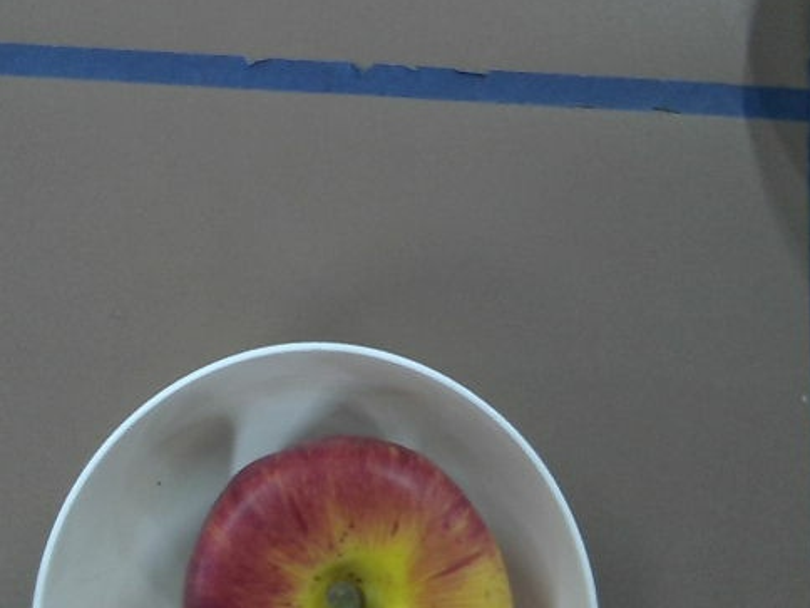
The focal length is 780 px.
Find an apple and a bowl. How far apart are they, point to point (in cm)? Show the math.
Apple: at (338, 548), depth: about 17.1 cm
Bowl: at (134, 510), depth: about 19.0 cm
Difference across the image: about 4.9 cm
Depth difference = 19.0 - 17.1 = 1.9 cm
Distance = sqrt(difference across the image^2 + depth difference^2) = sqrt(4.9^2 + 1.9^2) = 5.3 cm
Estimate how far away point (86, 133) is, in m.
0.219
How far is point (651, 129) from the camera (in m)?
0.219
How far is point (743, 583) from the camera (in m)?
0.205
